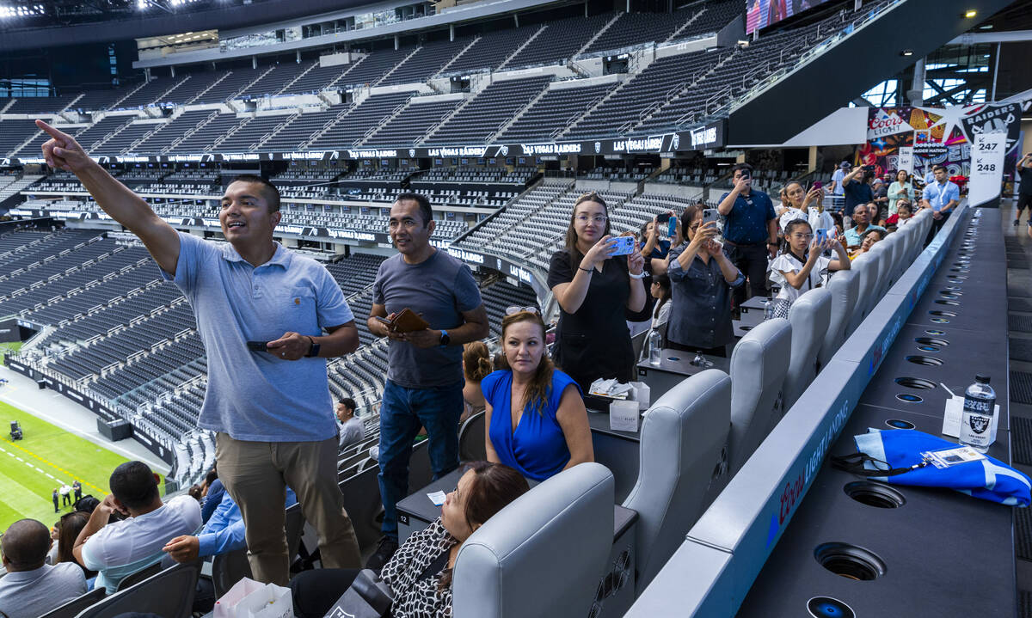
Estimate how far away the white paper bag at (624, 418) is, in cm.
295.1
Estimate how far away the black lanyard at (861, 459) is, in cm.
208.6
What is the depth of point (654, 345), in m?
3.955
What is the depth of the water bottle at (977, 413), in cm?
219.3
